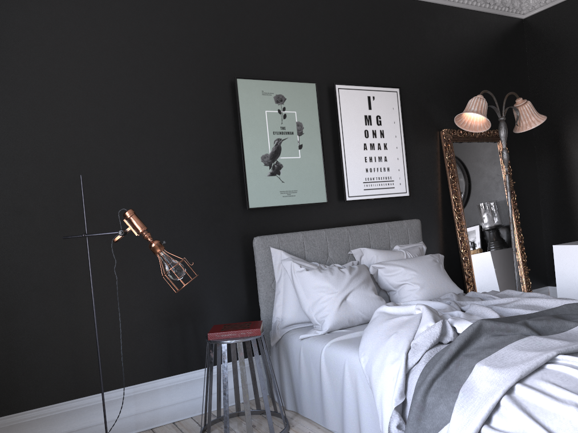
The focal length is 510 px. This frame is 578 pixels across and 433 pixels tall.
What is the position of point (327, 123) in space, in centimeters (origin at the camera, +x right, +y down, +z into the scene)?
(35, -83, 458)

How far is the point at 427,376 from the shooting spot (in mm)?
2350

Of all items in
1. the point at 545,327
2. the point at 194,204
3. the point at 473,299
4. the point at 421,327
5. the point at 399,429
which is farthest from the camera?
the point at 194,204

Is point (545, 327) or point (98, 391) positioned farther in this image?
point (98, 391)

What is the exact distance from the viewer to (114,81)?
3669 mm

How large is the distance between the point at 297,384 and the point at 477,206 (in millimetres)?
2916

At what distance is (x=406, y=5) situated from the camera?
5.13m

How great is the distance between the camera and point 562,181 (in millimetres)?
5783

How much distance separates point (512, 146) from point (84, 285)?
15.7ft

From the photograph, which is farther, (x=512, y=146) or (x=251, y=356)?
(x=512, y=146)

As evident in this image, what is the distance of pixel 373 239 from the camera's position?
179 inches

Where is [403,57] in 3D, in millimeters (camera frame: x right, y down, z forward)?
(1137, -1583, 5073)

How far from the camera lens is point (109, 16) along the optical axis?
368cm

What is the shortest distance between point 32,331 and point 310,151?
2.54 metres

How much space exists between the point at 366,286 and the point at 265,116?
162 centimetres

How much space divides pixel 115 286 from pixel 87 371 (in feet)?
1.98

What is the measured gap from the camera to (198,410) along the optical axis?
3.79 metres

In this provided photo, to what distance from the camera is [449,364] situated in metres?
2.38

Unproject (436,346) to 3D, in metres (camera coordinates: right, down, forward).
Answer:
(0.78, 0.69, 2.68)

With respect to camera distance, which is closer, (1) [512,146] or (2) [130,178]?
(2) [130,178]

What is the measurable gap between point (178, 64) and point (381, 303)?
2383mm

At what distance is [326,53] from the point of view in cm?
461

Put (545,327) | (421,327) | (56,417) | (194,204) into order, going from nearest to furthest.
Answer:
(545,327)
(421,327)
(56,417)
(194,204)
